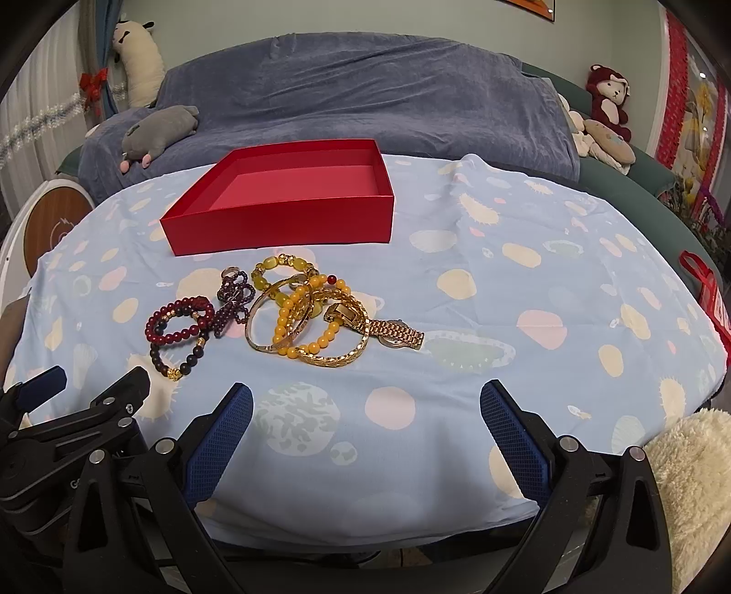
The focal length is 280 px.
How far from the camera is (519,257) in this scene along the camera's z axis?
10.52 inches

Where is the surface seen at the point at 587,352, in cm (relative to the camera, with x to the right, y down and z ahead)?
(18.3, 3.7, 18.1)

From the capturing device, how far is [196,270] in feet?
0.801

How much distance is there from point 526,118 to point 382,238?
1315 mm

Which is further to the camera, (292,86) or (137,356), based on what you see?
(292,86)

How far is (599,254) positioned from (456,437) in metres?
0.342

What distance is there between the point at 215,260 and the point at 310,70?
1297 mm

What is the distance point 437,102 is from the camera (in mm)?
1019

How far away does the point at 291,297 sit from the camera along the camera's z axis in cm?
20.4

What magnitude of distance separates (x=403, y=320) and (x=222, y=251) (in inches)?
7.82

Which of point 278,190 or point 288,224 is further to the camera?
point 278,190

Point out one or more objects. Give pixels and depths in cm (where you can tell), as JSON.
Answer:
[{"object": "red plush monkey", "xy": [610, 101]}, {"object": "blue patterned cloth", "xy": [526, 220], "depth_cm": 33.2}, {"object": "empty red box", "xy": [279, 215], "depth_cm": 24.1}, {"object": "grey-blue cover", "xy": [366, 92], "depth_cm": 101.4}, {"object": "gold watch", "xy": [398, 336], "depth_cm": 19.2}, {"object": "grey plush toy", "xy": [158, 130], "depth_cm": 77.7}]

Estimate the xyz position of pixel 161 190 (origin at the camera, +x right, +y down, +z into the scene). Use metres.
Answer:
(-0.413, -0.237, 0.424)

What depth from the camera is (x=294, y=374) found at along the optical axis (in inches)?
6.80

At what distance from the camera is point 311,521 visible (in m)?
0.111

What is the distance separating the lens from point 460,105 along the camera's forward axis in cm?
102.1

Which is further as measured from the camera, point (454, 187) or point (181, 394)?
point (454, 187)

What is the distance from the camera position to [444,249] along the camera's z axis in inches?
10.39
